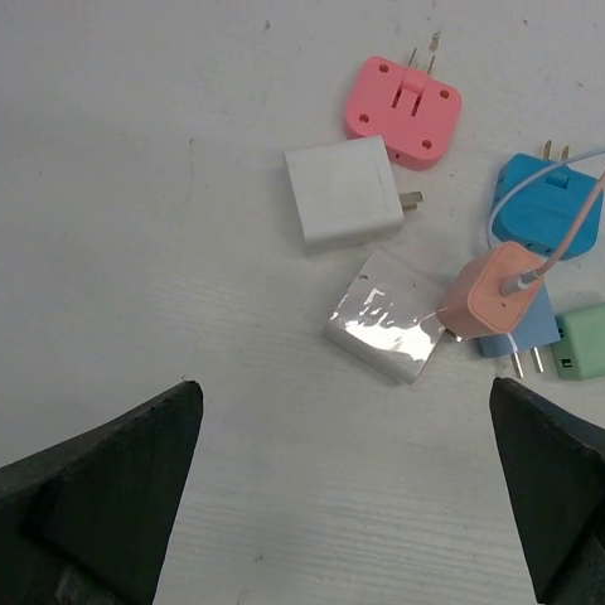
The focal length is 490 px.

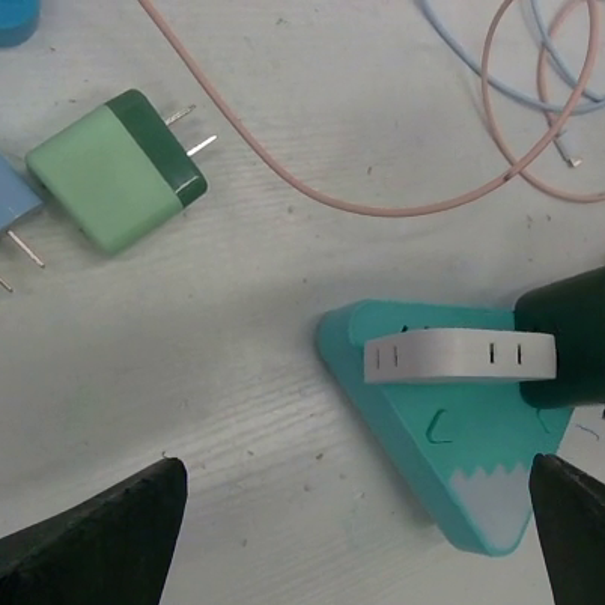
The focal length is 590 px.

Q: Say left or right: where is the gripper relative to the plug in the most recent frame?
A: right
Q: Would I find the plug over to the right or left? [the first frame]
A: right
